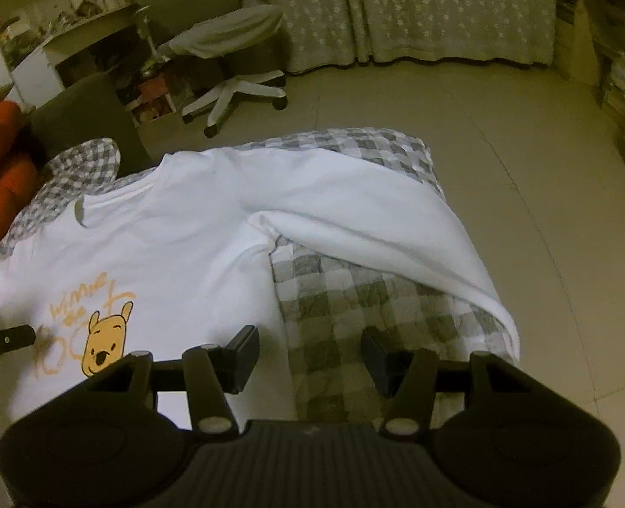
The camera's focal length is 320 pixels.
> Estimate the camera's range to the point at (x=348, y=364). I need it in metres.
Looks like 0.155 metres.
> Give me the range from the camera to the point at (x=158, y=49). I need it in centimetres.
Depth: 109.8 centimetres.
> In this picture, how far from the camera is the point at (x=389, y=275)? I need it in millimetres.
186 millimetres from the camera.
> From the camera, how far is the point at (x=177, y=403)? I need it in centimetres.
It's roughly 15.0 centimetres from the lens.
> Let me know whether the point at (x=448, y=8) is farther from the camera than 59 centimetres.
yes
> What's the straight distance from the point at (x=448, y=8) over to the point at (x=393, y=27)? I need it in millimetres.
Looks like 325 millimetres.
